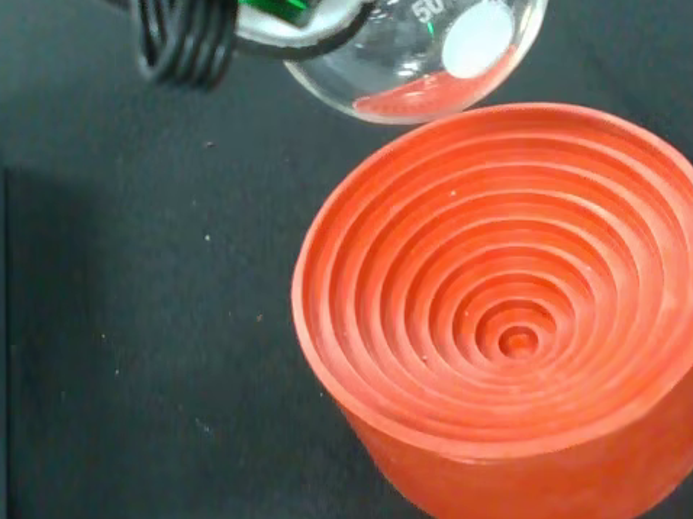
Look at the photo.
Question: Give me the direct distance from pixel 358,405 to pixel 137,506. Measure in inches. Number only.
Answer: 3.6

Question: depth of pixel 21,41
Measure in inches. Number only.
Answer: 16.0

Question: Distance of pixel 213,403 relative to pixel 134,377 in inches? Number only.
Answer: 1.2

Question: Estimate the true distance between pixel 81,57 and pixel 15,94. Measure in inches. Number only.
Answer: 1.3

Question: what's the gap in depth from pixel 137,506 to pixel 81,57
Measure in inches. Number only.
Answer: 5.3

